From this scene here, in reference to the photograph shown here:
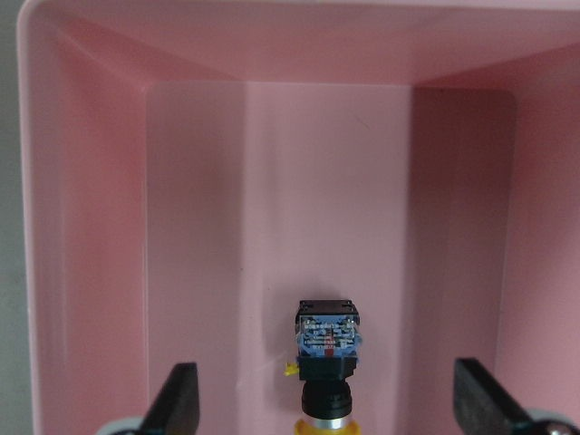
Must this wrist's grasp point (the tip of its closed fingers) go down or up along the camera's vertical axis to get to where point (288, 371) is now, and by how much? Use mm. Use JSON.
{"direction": "down", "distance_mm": 29}

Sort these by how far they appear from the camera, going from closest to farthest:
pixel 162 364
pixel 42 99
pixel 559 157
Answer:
pixel 42 99
pixel 559 157
pixel 162 364

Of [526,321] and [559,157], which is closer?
[559,157]

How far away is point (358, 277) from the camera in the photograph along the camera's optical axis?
9.95 inches

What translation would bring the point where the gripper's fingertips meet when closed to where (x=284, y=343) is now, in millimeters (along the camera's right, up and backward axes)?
(-17, -18, -97)

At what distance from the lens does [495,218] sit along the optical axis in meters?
0.248

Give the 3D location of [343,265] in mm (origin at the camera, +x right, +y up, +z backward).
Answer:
(31, -28, -252)

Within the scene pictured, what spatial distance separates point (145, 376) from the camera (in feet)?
0.849

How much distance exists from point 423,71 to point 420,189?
67 mm

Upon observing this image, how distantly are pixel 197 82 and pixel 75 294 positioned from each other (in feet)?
0.436

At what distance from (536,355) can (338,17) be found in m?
0.199

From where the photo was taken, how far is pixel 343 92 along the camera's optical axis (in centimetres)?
24.3

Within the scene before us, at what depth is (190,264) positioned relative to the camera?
0.253 metres

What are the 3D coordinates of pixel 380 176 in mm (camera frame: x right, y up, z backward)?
(52, 25, -246)

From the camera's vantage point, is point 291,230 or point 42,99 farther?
point 291,230

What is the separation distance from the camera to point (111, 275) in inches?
8.41

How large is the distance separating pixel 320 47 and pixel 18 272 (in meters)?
0.222

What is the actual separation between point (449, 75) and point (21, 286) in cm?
27.9

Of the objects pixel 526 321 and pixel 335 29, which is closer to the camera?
pixel 335 29

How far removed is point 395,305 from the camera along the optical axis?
254 mm

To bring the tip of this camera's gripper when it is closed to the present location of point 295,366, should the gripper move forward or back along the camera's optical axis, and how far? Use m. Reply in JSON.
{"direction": "forward", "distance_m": 0.080}

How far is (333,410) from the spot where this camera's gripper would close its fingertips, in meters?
0.084

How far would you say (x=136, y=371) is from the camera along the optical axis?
248 mm

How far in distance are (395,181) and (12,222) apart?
23.2cm

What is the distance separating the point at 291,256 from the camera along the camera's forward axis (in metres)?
0.252

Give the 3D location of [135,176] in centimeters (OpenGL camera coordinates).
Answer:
(-8.9, 2.4, -24.0)

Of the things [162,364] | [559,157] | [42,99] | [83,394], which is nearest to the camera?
[42,99]
